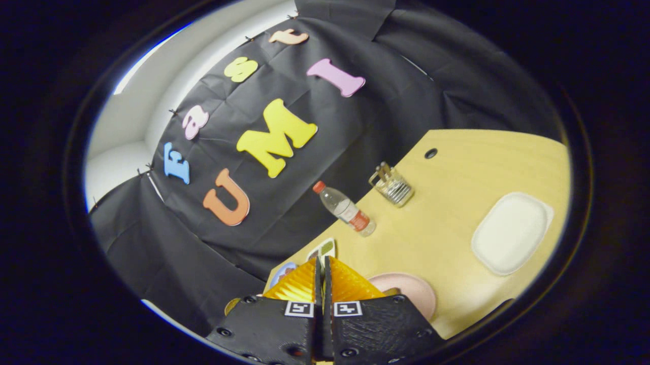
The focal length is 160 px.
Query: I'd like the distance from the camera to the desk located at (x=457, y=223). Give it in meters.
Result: 0.252
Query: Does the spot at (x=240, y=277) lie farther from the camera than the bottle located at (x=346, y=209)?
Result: Yes.
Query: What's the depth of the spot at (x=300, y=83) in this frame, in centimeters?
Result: 69.1
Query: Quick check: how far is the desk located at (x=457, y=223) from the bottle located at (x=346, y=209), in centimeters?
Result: 28.7
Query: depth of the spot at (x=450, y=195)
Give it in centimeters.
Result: 32.3
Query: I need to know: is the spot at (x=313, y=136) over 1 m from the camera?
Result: No.
